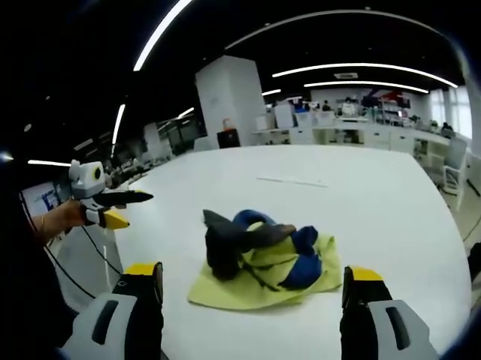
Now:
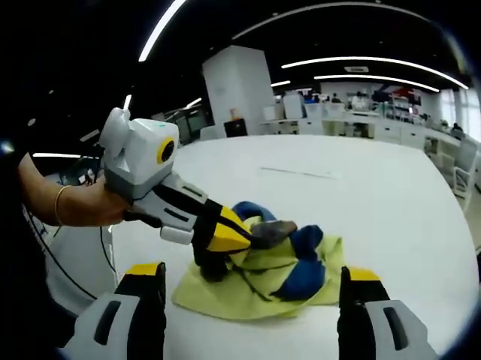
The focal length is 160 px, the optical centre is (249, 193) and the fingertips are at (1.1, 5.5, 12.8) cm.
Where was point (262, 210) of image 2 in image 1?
[264, 216]
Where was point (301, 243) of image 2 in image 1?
[300, 241]
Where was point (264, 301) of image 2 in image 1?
[272, 291]
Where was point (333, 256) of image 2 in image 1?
[327, 251]
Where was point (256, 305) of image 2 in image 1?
[266, 296]
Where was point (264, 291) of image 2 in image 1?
[272, 282]
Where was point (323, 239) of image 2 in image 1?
[318, 238]
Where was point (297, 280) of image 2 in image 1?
[299, 271]
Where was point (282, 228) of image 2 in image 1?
[283, 230]
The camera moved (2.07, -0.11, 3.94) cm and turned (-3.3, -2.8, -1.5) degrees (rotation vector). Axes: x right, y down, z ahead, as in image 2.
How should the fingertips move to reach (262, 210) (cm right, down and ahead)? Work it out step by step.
In image 1: (264, 216)
Lens distortion: small
Without the rotation = (264, 216) rotated by (3.3, 2.8, 1.5) degrees = (271, 207)
Shift in x = 271 - 262 = 9 px, too small to triangulate
Depth ≈ 27.9 cm
Right of the camera = (x - centre x) · depth / focal length = (262 - 249) · 27.9 / 160 = 2.3 cm
Down from the camera = (y - centre y) · depth / focal length = (210 - 193) · 27.9 / 160 = 3.0 cm
From the fingertips = (right, down, depth) - fingertips = (2.3, 3.0, 27.9) - (1.1, 5.5, 12.8) = (1.2, -2.5, 15.1) cm
Would the fingertips close on that exact spot? no
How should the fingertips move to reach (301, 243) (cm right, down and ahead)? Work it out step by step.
In image 1: (300, 241)
Lens distortion: small
Without the rotation = (300, 241) rotated by (3.3, 2.8, 1.5) degrees = (307, 233)
Shift in y = 233 - 243 = -10 px
Pixels from centre = 233 - 193 = 40 px
Depth = (focal length · move down - pixels from centre · move ahead) / shift = (160 · (-0.11) - 40 · 3.94) / (-10) = (-17.6 - 157.6) / (-10) = -175.2 / (-10) = 17.5 cm
Right of the camera ≈ 6.1 cm
Down from the camera ≈ 5.9 cm
From the fingertips = (right, down, depth) - fingertips = (6.1, 5.9, 17.5) - (1.1, 5.5, 12.8) = (5.0, 0.4, 4.7) cm
Would the fingertips close on that exact spot? no
